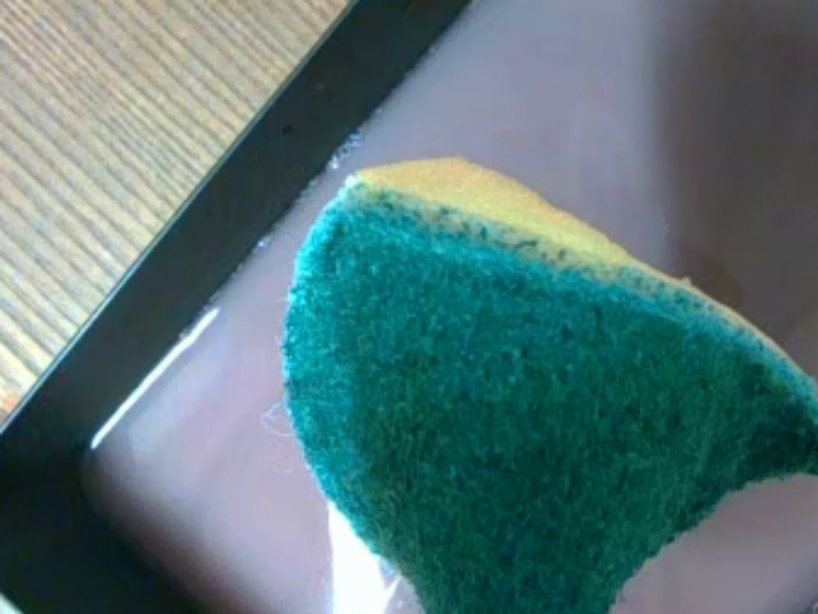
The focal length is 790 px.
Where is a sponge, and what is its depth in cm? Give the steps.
Location: (539, 403)
Opposite edges: (349, 518), (668, 277)
Apparent size = √((668 - 349)² + (518 - 277)²) = 400 px
Actual size ≈ 3.6 cm
Depth = focal length × actual size / apparent size = 790 × 3.6 / 400 = 7.1 cm
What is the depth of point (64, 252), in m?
0.220
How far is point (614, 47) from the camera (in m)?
0.191
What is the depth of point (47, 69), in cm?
21.2
